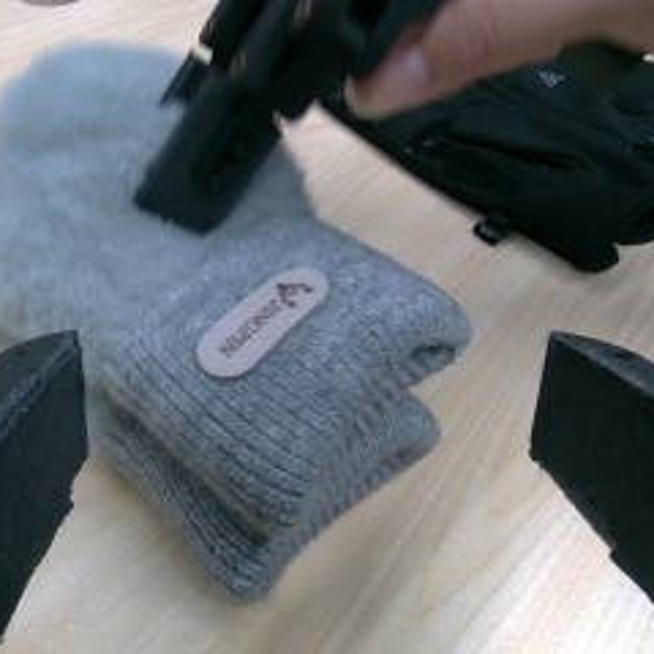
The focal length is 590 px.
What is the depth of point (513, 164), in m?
0.291
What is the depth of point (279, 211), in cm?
16.3
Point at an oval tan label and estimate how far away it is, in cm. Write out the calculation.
Location: (241, 339)
Endpoints: (208, 371), (310, 269)
Span in the image = sqrt((310 - 208)^2 + (371 - 269)^2) = 144 px
Real span: about 3.6 cm
Distance from the camera = focal length * real span / span in the image = 590 * 3.6 / 144 = 14.8 cm
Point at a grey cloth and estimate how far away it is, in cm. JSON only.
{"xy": [257, 450], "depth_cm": 12.9}
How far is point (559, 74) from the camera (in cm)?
35.9
